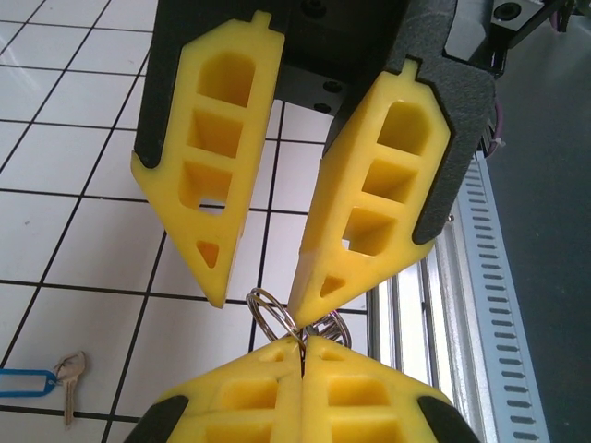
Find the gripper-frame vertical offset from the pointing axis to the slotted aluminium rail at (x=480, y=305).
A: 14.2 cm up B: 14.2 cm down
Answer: B: 14.2 cm down
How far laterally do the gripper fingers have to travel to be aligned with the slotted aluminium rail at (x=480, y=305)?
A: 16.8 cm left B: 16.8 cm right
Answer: B: 16.8 cm right
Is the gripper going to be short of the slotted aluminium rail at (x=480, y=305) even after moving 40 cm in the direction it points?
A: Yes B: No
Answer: B: No
